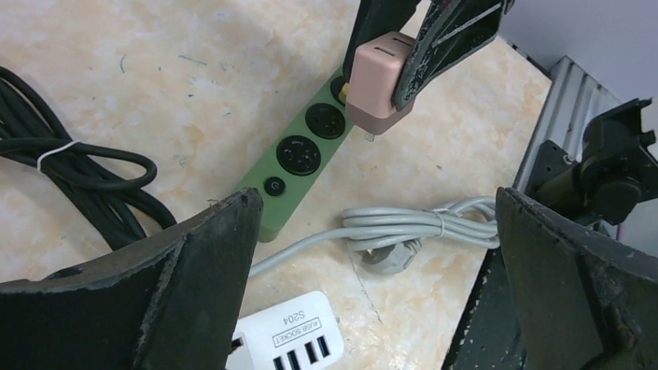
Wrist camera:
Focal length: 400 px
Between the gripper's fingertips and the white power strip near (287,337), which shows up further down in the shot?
The white power strip near (287,337)
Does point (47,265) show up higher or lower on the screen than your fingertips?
Lower
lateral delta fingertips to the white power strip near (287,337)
Left: 58 millimetres
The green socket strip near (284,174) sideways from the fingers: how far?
Left: 73 millimetres
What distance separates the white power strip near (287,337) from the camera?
Approximately 257 millimetres
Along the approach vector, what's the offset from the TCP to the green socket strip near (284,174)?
Approximately 105 millimetres
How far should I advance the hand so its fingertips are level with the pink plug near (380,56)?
Approximately 83 millimetres
